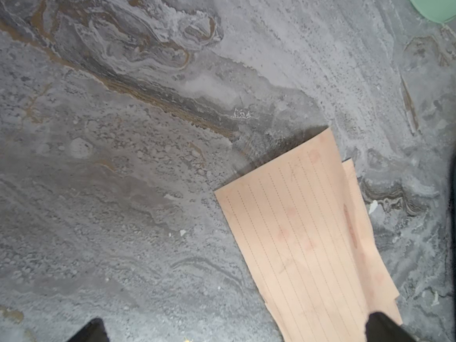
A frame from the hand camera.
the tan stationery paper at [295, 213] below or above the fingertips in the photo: Above.
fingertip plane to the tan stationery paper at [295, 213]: 9.2 centimetres.
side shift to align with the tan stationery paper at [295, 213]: 4.1 centimetres right.
